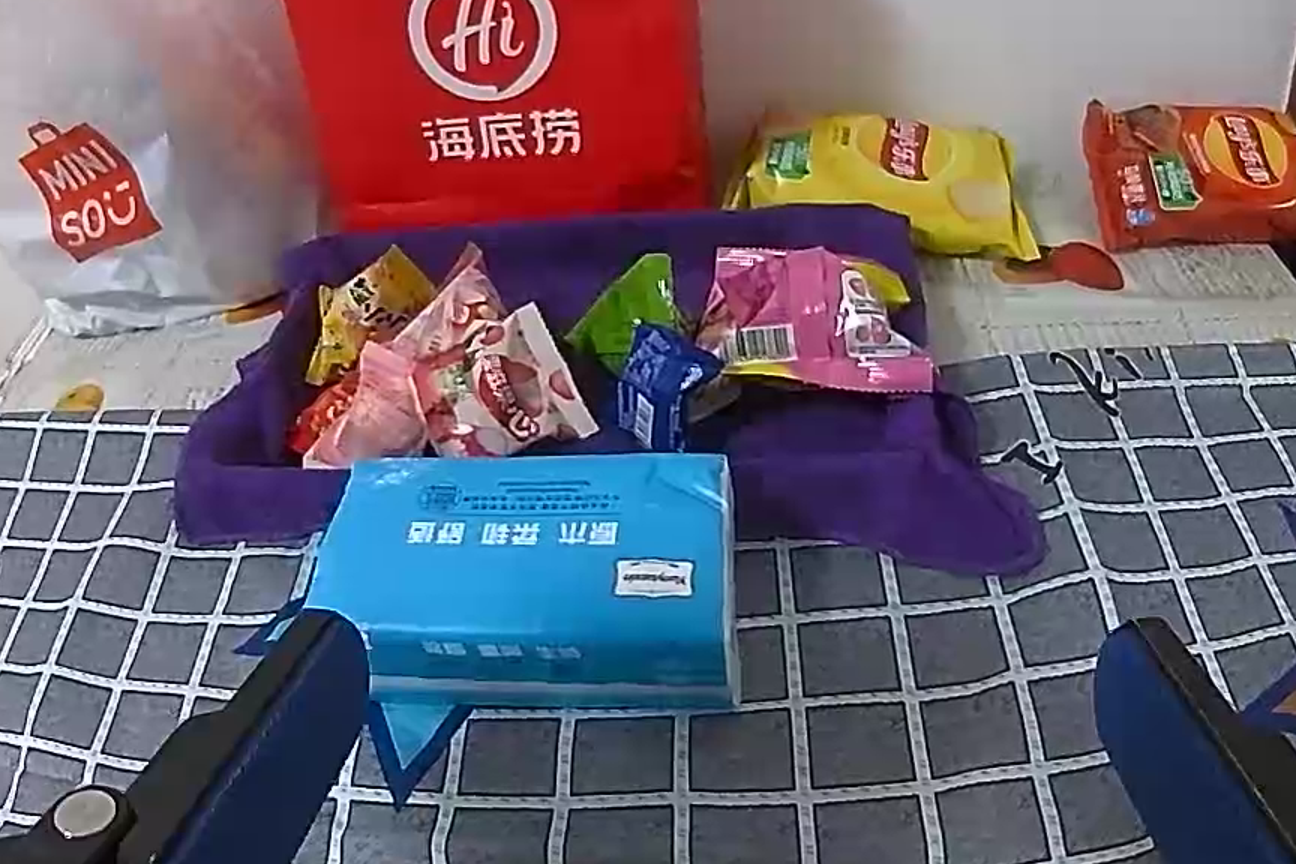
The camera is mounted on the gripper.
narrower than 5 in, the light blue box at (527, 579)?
yep
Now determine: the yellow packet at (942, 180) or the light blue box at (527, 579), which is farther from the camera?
The yellow packet sits farther back.
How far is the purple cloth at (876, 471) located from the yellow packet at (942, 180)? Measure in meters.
Roughly 0.250 m.
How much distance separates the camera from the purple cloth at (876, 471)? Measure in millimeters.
About 367 mm.
